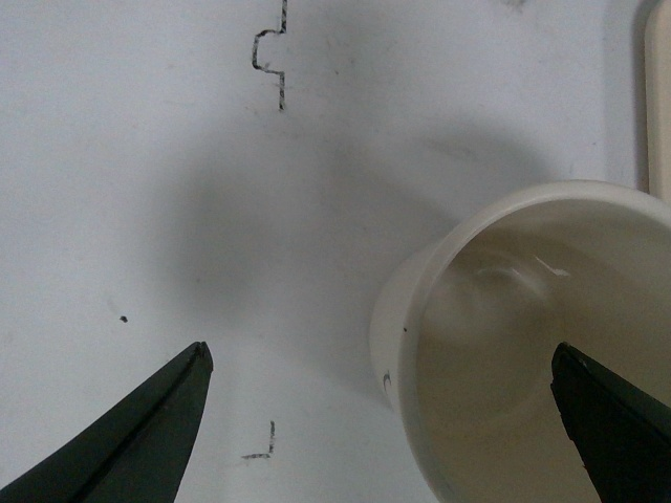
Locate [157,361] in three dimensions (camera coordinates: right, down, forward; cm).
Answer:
(-7.3, 4.3, 17.1)

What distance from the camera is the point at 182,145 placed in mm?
182

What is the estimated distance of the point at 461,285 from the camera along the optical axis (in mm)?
181

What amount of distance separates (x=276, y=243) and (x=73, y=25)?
0.435ft

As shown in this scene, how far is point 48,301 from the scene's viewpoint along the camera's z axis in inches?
6.70

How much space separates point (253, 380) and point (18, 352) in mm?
95

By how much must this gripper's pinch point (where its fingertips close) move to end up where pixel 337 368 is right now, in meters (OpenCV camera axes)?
(-0.008, 0.025, 0.075)

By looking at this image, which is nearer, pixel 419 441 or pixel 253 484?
pixel 419 441

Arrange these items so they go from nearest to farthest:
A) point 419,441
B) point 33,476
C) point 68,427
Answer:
point 33,476 → point 419,441 → point 68,427

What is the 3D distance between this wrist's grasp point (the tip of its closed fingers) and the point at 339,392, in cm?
8.3

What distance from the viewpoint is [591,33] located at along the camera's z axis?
0.203 m

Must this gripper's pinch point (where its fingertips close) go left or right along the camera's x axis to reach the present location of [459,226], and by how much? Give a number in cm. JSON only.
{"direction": "right", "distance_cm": 2.0}

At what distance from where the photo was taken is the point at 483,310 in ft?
0.595

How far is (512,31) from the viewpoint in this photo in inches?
7.86

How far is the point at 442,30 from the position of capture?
19.7 cm

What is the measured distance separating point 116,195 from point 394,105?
0.128m

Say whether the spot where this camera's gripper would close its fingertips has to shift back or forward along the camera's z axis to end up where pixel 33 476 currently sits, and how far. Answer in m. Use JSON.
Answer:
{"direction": "back", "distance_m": 0.041}

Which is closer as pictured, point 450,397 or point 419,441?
point 419,441

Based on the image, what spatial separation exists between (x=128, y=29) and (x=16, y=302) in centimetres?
12.7

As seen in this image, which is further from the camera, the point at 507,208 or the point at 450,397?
the point at 450,397

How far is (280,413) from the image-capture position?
17.3 centimetres

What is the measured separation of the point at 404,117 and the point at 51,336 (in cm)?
17.7

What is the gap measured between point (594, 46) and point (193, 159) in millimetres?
199

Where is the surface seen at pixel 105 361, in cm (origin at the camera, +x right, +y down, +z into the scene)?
(-9.4, 4.2, 16.9)

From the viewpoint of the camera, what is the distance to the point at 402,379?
9.4 centimetres

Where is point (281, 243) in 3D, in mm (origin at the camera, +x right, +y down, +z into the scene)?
(-23, -6, 180)

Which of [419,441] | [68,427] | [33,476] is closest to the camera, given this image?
[33,476]
